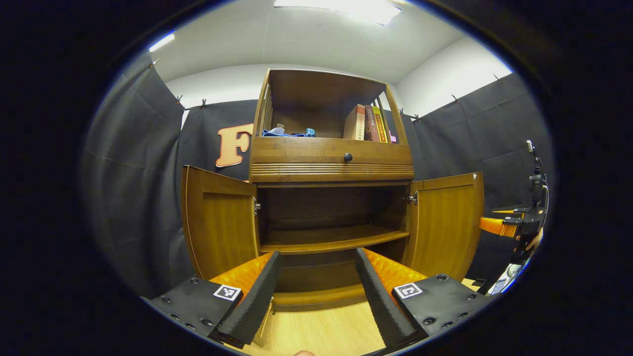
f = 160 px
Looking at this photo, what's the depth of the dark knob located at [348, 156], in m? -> 0.448 metres.
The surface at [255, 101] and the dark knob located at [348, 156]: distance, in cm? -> It comes to 100.0 centimetres.
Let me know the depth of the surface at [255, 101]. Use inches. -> About 40.1 inches from the camera.
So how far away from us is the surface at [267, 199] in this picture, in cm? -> Maybe 73.8 centimetres.
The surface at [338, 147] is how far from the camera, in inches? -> Approximately 18.2 inches.
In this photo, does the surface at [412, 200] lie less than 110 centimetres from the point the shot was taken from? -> Yes
